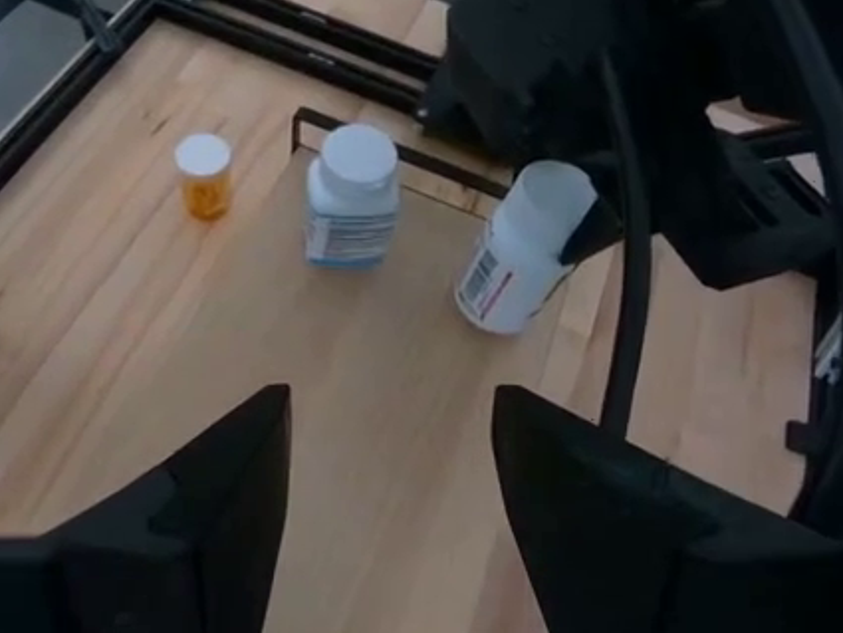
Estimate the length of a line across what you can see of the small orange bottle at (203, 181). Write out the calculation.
Physical span ≈ 7.4 cm
Edges: (203, 133), (203, 219)
Apparent span = 219 - 133 = 86 px
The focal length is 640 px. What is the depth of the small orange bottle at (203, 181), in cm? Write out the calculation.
Depth = focal length · physical span / apparent span = 640 · 7.4 / 86 = 55.1 cm
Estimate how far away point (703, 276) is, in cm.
21.6
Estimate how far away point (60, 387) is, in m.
0.487
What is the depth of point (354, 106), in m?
0.662
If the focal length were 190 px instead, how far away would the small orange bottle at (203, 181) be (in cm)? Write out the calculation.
Depth = focal length · physical span / apparent span = 190 · 7.4 / 86 = 16.3 cm
